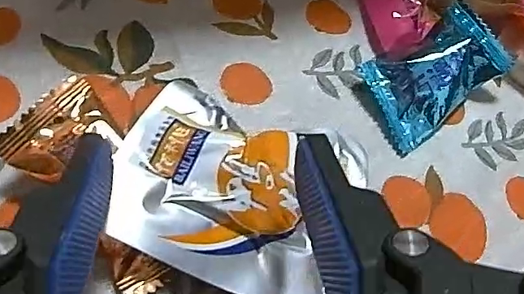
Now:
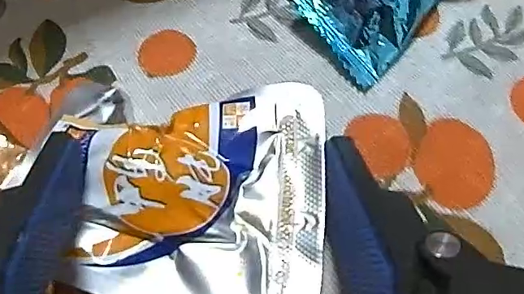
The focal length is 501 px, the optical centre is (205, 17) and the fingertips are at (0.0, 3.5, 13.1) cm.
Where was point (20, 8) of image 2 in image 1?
[108, 1]
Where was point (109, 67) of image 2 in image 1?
[194, 81]
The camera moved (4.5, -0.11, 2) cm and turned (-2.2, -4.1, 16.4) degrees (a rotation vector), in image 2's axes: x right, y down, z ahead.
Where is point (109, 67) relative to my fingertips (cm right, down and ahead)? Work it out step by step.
In image 1: (194, 81)
Lens distortion: small
With the camera's turn undone = (194, 81) rotated by (2.2, 4.1, -16.4) degrees = (245, 57)
Parallax in x = 245 - 109 = 136 px
Pixels from centre = 245 - 205 = 40 px
Depth = (focal length * move right - pixels from centre * move ahead) / parallax = (501 * 4.5 - 40 * 2) / 136 = (2254.5 - 80) / 136 = 2174.5 / 136 = 16.0 cm
Right of the camera = (x - centre x) * depth / focal length = (109 - 205) * 16.0 / 501 = -3.1 cm
Down from the camera = (y - centre y) * depth / focal length = (67 - 17) * 16.0 / 501 = 1.6 cm
Offset = (right, down, depth) - fingertips = (-3.1, 1.6, 16.0) - (0.0, 3.5, 13.1) = (-3.1, -1.9, 2.9) cm
Would the fingertips close on that exact spot? no
